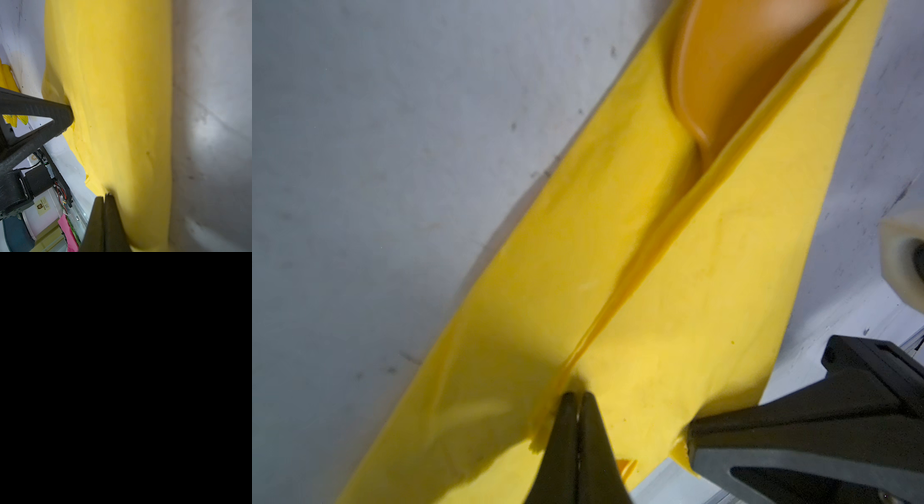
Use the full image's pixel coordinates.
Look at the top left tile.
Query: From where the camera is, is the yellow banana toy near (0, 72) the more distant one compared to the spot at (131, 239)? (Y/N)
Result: Y.
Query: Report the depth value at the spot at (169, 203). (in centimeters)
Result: Seen from the camera, the spot at (169, 203) lies at a depth of 7.0cm.
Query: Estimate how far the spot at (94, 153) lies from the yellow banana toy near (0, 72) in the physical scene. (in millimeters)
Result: The estimated distance from the spot at (94, 153) to the yellow banana toy near (0, 72) is 420mm.
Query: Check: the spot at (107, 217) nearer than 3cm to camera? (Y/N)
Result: N.
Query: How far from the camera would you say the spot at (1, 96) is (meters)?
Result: Relative to the camera, the spot at (1, 96) sits at a depth of 0.084m.
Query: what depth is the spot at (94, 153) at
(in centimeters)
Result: The spot at (94, 153) appears at a camera distance of 9.2cm.
